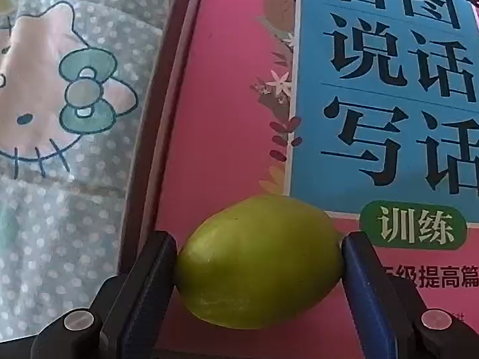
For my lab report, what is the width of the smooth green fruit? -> 5.0 centimeters
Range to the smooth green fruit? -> 10.5 centimeters
